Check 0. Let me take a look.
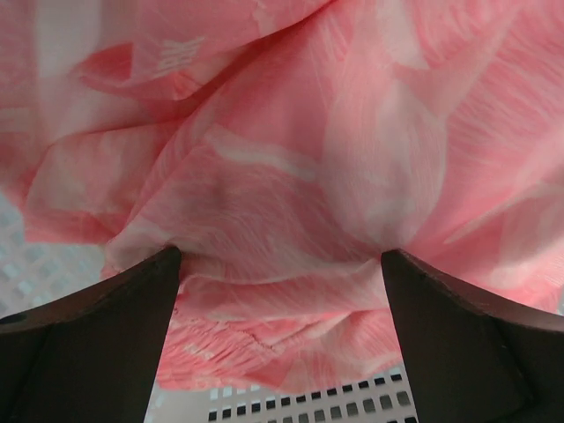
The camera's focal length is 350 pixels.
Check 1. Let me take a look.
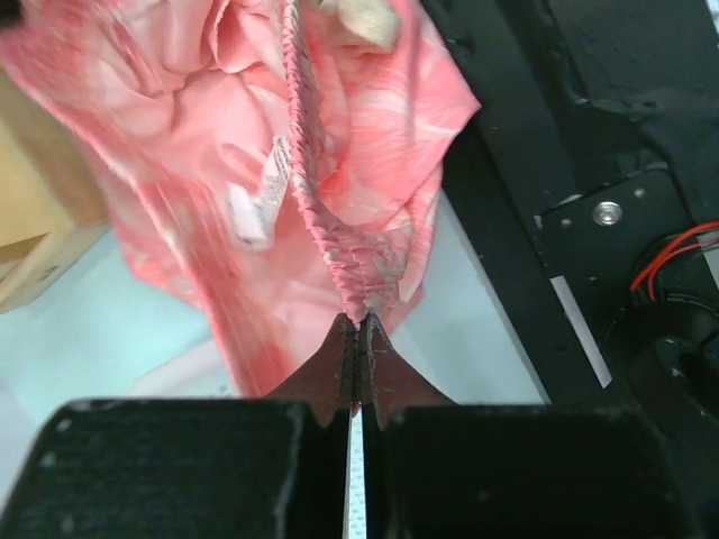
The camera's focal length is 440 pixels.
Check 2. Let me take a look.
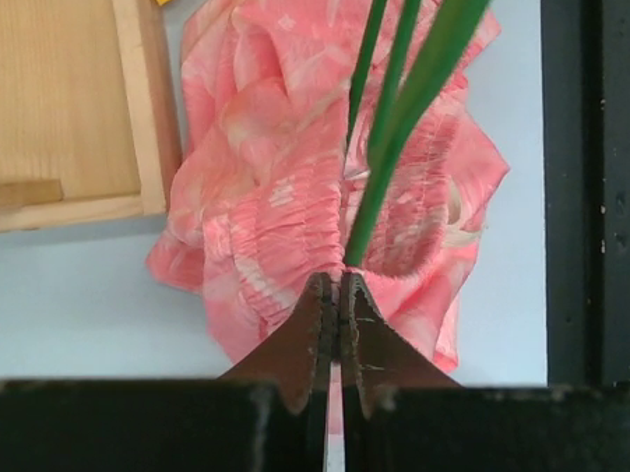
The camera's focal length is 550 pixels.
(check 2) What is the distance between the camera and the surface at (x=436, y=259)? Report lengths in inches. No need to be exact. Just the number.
11
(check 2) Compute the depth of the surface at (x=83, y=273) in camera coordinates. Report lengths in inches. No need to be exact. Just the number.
17
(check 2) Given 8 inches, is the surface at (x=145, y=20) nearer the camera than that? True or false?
False
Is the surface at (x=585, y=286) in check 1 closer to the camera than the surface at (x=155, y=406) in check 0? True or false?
False
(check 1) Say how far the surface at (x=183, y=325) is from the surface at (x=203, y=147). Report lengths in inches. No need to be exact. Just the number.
9
